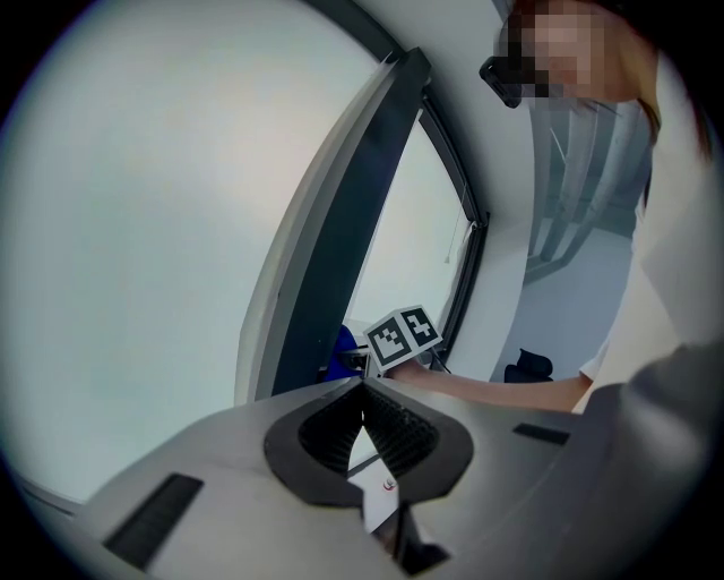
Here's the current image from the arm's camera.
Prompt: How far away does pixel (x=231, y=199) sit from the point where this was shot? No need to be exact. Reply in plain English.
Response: From the lens, pixel (x=231, y=199) is about 20 cm away.

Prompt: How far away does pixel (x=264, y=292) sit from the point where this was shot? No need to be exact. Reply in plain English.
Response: From the lens, pixel (x=264, y=292) is about 25 cm away.

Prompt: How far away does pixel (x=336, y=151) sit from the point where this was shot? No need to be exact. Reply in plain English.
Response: From the lens, pixel (x=336, y=151) is about 23 cm away.

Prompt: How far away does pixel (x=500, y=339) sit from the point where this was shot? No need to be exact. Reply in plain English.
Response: From the lens, pixel (x=500, y=339) is about 71 cm away.

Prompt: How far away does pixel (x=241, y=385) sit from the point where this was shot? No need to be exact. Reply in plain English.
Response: From the lens, pixel (x=241, y=385) is about 25 cm away.

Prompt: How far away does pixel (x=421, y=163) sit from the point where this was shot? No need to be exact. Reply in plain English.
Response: From the lens, pixel (x=421, y=163) is about 48 cm away.

